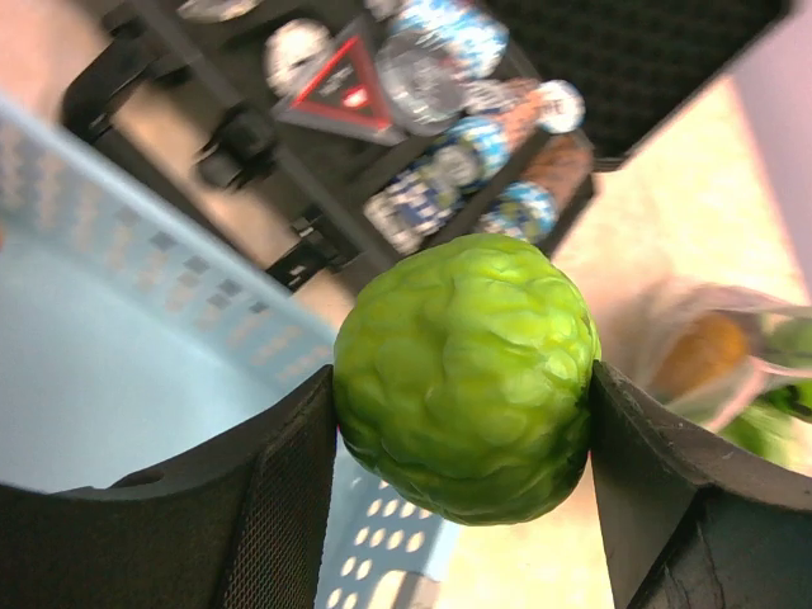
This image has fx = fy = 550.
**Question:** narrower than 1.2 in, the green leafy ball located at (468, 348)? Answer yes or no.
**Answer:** No

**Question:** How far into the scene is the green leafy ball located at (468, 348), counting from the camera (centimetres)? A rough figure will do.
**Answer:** 11 cm

